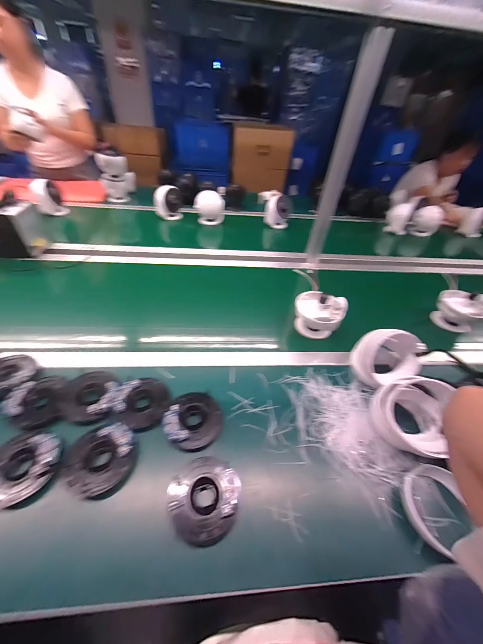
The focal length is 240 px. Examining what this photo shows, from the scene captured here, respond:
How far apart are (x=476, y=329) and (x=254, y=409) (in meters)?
1.71

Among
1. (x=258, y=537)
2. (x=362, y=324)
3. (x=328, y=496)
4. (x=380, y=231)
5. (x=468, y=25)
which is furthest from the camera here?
(x=380, y=231)

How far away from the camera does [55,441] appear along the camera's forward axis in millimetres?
390

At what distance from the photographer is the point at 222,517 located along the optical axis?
0.34 metres

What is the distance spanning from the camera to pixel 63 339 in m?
0.55

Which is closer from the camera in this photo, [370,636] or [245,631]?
[245,631]

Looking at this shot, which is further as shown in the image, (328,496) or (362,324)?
(362,324)

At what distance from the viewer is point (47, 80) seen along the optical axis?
119.7 centimetres

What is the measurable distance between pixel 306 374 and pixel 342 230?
45.23 inches

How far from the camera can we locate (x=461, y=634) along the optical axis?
30.0 centimetres

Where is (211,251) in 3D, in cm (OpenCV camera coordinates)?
(-12.9, -31.1, 104.6)

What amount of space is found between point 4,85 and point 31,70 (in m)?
0.15

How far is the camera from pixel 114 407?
0.44 m

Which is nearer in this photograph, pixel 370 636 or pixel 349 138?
pixel 370 636

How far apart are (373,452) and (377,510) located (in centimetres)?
8.9

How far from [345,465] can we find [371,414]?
11.5cm

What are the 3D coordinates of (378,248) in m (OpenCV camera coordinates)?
(0.749, -0.405, 1.314)

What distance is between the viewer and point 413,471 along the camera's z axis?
1.355 ft

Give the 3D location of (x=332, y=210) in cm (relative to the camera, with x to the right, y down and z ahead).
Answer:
(30.4, -37.4, 80.0)

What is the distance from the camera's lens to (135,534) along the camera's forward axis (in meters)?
0.34

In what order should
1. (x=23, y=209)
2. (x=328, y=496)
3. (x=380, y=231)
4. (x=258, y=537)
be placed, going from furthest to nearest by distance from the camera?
(x=380, y=231)
(x=23, y=209)
(x=328, y=496)
(x=258, y=537)

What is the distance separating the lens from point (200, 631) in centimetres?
46.0

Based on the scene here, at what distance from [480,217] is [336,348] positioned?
0.98 meters
